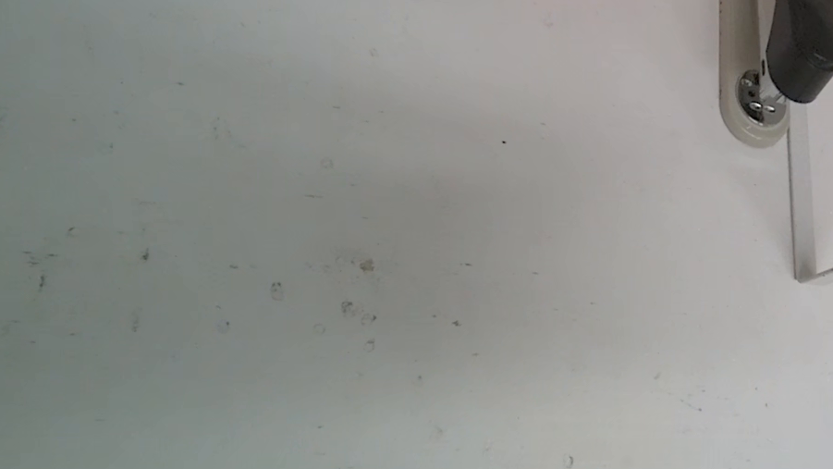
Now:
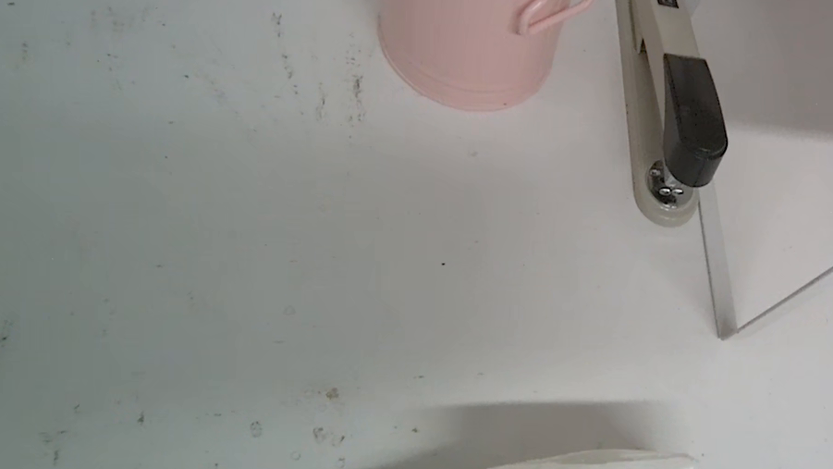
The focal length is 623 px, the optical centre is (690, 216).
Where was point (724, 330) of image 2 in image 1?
[802, 273]
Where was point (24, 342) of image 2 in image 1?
[15, 143]
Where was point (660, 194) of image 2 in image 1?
[749, 108]
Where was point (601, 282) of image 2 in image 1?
[674, 195]
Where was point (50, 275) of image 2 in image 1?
[52, 71]
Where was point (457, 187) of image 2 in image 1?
[526, 58]
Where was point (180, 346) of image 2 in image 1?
[198, 181]
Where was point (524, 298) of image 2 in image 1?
[589, 197]
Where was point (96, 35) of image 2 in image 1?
out of view
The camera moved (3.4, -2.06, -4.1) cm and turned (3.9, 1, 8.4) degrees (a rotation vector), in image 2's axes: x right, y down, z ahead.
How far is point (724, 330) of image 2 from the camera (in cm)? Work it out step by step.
Same point in image 1: (802, 273)
Lens distortion: small
Without the rotation = (802, 273) rotated by (-3.9, -1, -8.4) degrees = (802, 299)
Parallax in x = 802 − 724 = 78 px
Pixels from centre = 802 − 690 = 112 px
Depth = (focal length × move right − pixels from centre × move ahead) / parallax = (623 × 3.4 − 112 × (-4.1)) / 78 = (2118.2 − (-459.2)) / 78 = 2577.4 / 78 = 33.0 cm
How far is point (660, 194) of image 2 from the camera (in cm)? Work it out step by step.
Same point in image 1: (749, 108)
Lens distortion: small
Without the rotation = (749, 108) rotated by (-3.9, -1, -8.4) degrees = (724, 145)
Parallax in x = 724 − 660 = 64 px
Pixels from centre = 724 − 690 = 34 px
Depth = (focal length × move right − pixels from centre × move ahead) / parallax = (623 × 3.4 − 34 × (-4.1)) / 64 = (2118.2 − (-139.4)) / 64 = 2257.6 / 64 = 35.3 cm
